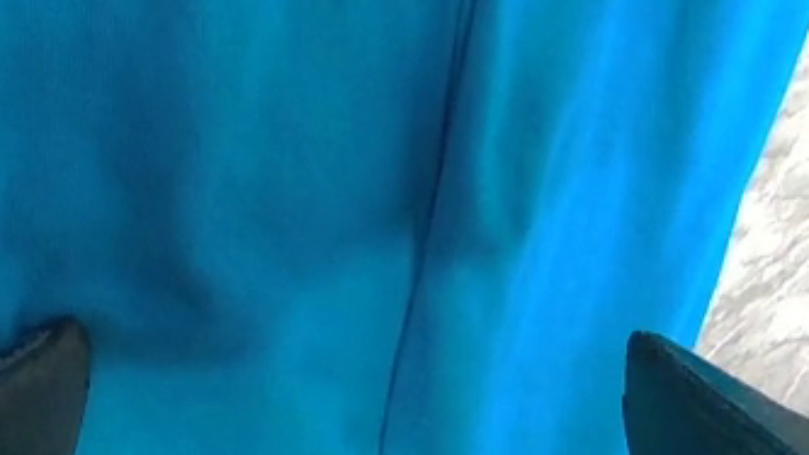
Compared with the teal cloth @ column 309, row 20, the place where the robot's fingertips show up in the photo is lower.
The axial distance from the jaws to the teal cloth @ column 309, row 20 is 37 millimetres.
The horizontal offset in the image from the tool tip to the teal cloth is 6 millimetres left.
